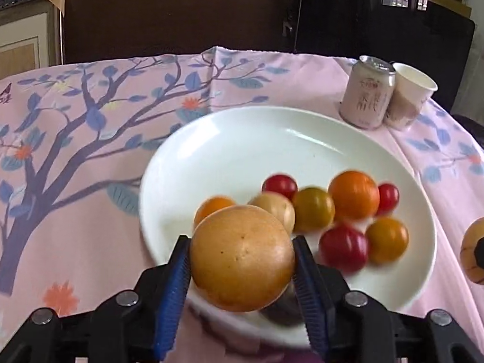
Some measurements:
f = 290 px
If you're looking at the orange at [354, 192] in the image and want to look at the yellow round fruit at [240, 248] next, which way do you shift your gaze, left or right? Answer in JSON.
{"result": "left"}
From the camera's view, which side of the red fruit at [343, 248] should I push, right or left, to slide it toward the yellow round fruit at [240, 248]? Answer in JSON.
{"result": "right"}
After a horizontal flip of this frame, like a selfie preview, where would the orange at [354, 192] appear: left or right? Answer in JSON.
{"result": "left"}
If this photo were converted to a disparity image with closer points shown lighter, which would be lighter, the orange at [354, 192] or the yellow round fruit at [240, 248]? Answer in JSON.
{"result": "the yellow round fruit"}
